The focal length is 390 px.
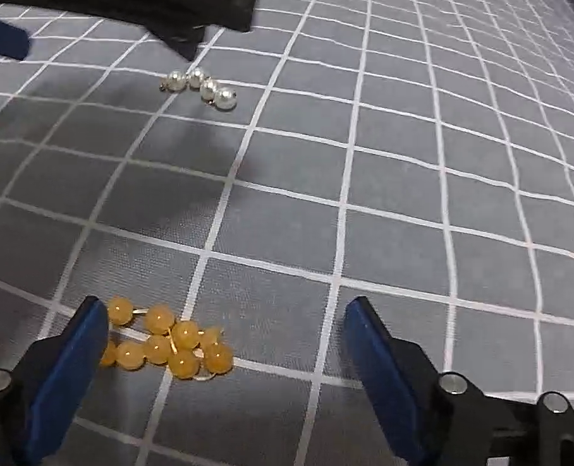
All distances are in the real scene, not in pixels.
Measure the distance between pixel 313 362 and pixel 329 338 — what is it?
11mm

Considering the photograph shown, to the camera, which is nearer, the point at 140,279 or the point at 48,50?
the point at 140,279

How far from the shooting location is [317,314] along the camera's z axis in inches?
5.49

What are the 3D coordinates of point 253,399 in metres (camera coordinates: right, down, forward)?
(-0.010, 0.056, 0.121)

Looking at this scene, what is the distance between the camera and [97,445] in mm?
104

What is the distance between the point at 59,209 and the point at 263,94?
123mm

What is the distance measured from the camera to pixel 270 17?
26.4 cm

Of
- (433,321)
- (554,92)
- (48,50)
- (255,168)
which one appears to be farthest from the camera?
(554,92)

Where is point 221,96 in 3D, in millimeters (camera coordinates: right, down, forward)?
(-33, -71, 192)

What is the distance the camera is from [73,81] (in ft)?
0.644

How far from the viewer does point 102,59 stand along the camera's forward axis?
21.3 cm

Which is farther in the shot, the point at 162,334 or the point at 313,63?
the point at 313,63

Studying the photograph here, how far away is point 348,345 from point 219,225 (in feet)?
0.225

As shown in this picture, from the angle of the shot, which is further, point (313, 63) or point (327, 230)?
point (313, 63)

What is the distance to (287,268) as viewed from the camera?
0.148m

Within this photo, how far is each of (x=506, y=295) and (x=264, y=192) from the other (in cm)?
11.7

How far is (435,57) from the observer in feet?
0.857

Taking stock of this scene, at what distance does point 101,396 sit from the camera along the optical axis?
0.113 m

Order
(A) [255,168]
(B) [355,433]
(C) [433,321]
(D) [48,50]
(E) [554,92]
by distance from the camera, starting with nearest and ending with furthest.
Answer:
(B) [355,433]
(C) [433,321]
(A) [255,168]
(D) [48,50]
(E) [554,92]

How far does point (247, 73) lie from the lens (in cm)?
21.5

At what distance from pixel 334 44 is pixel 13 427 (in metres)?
0.273

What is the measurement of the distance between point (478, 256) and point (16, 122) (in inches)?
9.74

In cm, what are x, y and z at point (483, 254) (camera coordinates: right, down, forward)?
(9.0, 1.1, 16.2)
